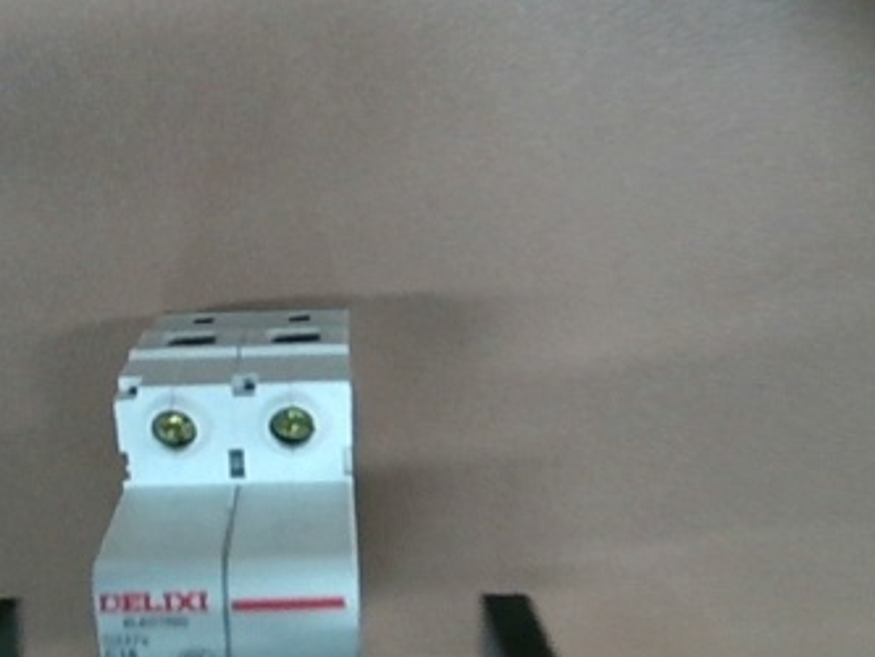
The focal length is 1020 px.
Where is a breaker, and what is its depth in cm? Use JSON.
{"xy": [232, 587], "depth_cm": 13.4}
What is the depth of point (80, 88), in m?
0.18
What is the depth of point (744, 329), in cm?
18.9
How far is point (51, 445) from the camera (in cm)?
19.8
